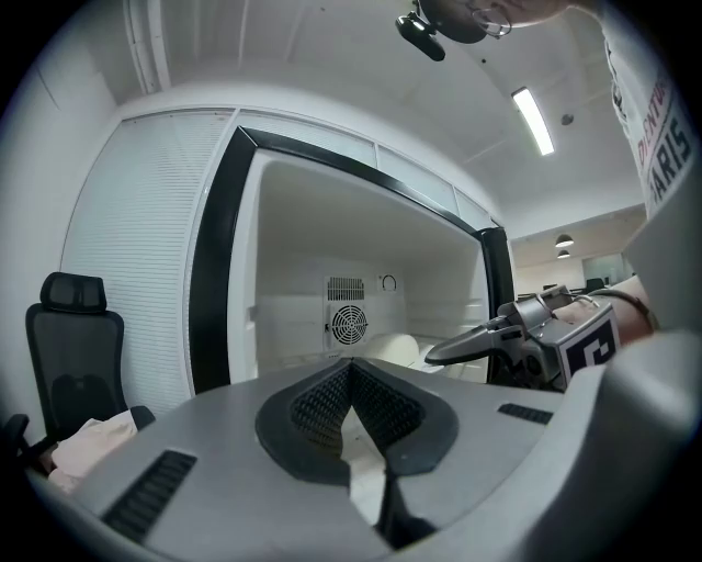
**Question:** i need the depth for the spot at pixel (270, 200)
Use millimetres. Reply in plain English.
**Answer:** The depth at the spot at pixel (270, 200) is 127 millimeters.

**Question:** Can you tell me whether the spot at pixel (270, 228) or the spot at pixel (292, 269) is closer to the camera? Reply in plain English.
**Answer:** Comparing the spot at pixel (270, 228) with the spot at pixel (292, 269), the nearer to the camera is the spot at pixel (270, 228).

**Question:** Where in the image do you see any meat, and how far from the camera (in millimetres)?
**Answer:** I can't find the meat in this picture.

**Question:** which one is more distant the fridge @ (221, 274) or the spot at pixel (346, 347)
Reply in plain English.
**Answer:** Depth comparison of the fridge @ (221, 274) and the spot at pixel (346, 347): the farther is the spot at pixel (346, 347).

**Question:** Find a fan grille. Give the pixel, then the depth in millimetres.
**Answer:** (348, 322), 325 millimeters

